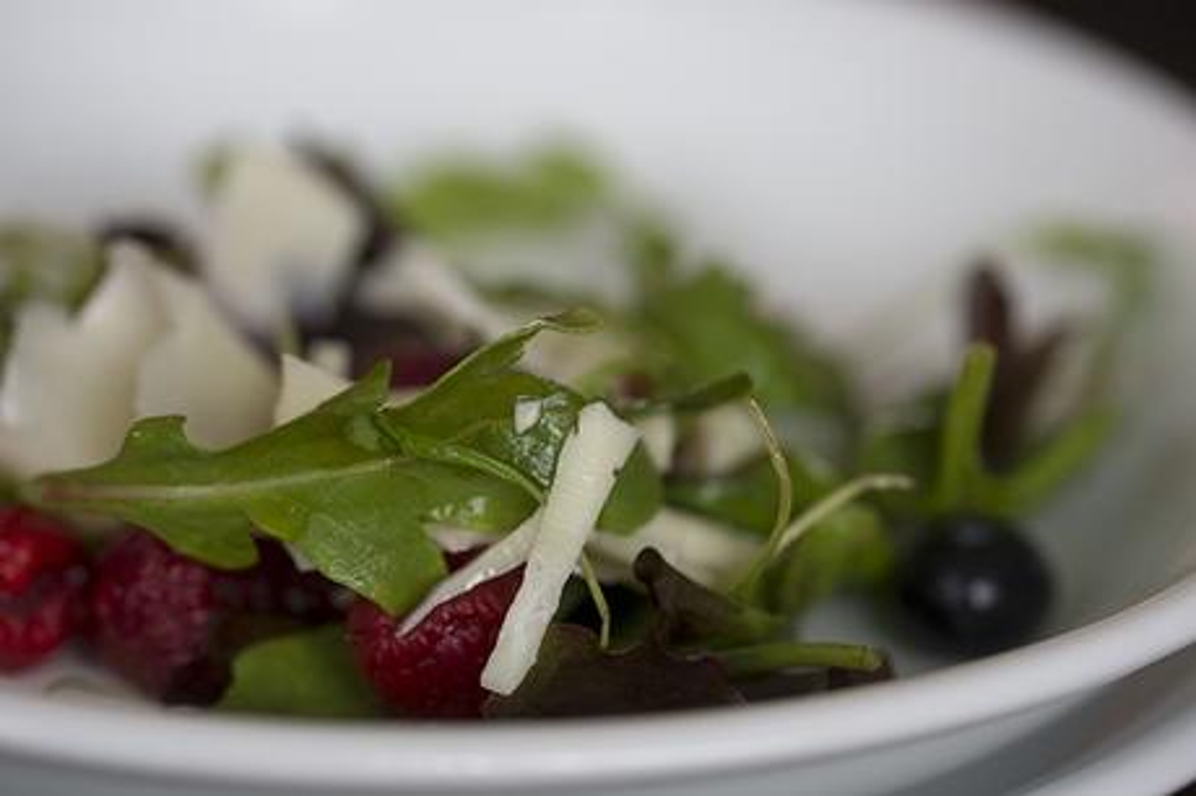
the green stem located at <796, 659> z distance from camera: 26.5cm
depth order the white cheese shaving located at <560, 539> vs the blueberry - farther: the blueberry
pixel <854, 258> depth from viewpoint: 38.1cm
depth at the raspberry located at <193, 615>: 27.4cm
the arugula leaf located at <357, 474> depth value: 26.1cm
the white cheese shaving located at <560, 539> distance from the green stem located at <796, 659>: 2.6cm
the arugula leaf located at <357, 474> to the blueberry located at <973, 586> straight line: 7.7cm
